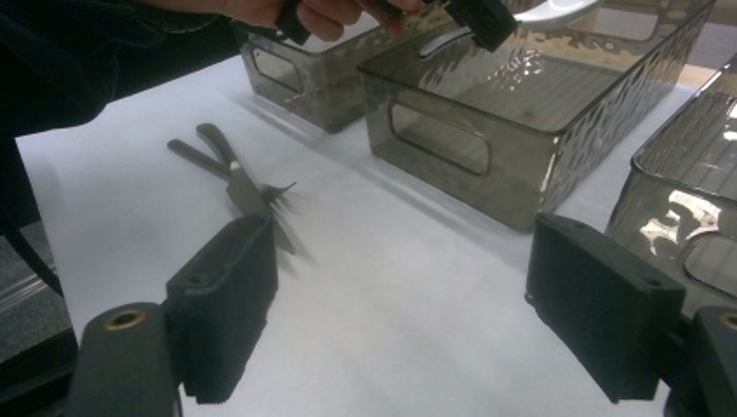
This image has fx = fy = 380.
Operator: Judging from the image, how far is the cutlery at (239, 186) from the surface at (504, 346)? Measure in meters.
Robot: About 0.212 m, straight-line.
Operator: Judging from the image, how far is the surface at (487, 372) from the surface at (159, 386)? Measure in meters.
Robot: About 0.168 m, straight-line.
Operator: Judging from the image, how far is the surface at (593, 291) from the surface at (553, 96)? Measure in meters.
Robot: About 0.330 m, straight-line.
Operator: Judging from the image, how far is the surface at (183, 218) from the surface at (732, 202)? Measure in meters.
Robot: About 0.316 m, straight-line.
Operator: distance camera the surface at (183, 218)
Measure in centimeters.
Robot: I'd estimate 29.0 cm.
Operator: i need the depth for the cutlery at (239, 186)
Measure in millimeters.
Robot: About 287 mm from the camera.
